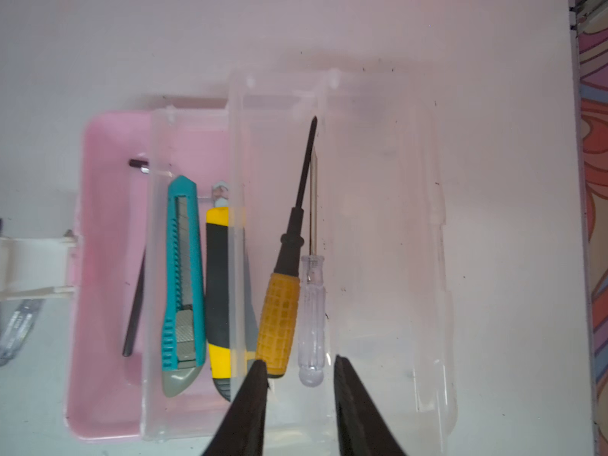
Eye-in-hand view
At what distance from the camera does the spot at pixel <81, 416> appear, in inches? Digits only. 8.3
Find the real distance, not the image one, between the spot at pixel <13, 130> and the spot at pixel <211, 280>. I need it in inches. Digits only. 12.8
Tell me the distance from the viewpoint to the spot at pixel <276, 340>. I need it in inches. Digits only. 5.9
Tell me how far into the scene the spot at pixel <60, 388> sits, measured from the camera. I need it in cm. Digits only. 26.7
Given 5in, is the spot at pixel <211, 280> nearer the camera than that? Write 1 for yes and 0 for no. 0
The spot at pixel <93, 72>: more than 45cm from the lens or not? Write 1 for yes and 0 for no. 0
